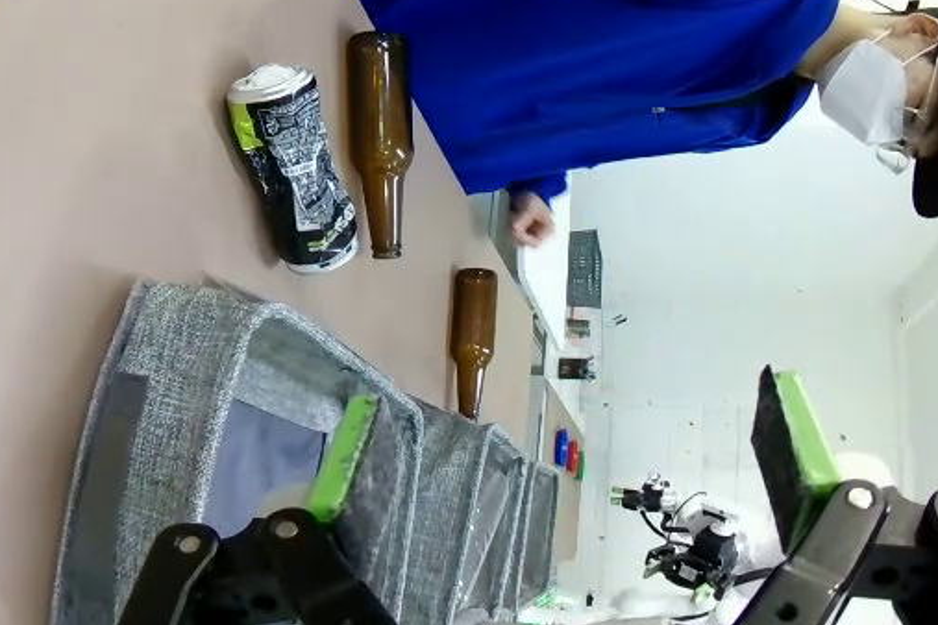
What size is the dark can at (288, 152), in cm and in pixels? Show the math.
True size: about 13.9 cm
Endpoints: (261, 66), (325, 271)
Size in pixels = sqrt((325 - 261)^2 + (271 - 66)^2) = 215 px
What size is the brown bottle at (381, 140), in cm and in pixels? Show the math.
True size: about 18.9 cm
Endpoints: (376, 33), (388, 257)
Size in pixels = sqrt((388 - 376)^2 + (257 - 33)^2) = 224 px
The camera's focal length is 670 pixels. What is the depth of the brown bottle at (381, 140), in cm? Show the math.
Distance from the camera = focal length * true size / size in pixels = 670 * 18.9 / 224 = 56.5 cm
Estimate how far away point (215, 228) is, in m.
0.391
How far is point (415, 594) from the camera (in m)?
0.504
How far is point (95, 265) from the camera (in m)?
0.296
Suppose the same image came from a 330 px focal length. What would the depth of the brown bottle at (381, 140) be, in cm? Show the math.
Distance from the camera = focal length * true size / size in pixels = 330 * 18.9 / 224 = 27.8 cm
